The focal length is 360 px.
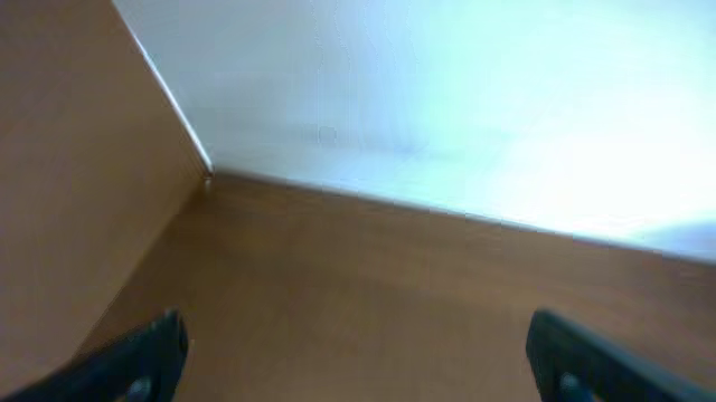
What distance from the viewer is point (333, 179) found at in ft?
2.105

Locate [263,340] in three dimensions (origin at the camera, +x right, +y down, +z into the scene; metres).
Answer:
(-0.135, 0.195, 0.510)

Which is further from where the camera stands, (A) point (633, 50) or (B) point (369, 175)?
(B) point (369, 175)

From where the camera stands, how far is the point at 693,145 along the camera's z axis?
390 millimetres

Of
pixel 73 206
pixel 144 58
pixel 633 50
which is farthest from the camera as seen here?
pixel 144 58

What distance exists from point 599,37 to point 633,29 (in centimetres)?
2.6

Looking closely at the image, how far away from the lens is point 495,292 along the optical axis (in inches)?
20.33

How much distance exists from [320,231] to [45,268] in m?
0.377

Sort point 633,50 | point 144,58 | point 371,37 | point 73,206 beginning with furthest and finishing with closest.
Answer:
1. point 144,58
2. point 73,206
3. point 371,37
4. point 633,50

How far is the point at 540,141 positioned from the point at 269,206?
45.2cm

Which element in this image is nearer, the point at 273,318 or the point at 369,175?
the point at 273,318

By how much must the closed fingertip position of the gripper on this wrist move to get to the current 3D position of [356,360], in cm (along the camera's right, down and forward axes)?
(-0.3, 17.6, 38.4)

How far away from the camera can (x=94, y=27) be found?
1.548ft

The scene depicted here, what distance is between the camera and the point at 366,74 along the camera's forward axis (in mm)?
453

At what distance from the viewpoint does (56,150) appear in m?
0.457

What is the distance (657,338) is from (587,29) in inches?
15.41

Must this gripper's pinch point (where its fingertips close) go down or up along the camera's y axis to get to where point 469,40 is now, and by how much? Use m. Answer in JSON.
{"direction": "up", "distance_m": 0.204}

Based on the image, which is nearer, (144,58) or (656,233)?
(656,233)

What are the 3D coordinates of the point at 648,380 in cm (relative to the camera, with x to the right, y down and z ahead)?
(4.7, 2.9, 5.9)

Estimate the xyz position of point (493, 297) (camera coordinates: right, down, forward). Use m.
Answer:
(0.190, 0.135, 0.512)

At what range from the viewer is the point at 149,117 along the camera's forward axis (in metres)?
0.575

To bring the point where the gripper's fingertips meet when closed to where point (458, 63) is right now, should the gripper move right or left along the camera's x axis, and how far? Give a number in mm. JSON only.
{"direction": "right", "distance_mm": 111}

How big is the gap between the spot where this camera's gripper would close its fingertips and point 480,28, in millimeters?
365

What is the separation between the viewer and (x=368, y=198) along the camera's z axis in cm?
64.7

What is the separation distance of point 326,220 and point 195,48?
326 mm

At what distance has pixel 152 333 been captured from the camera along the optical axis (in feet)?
0.265

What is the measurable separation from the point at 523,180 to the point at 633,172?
0.126 m
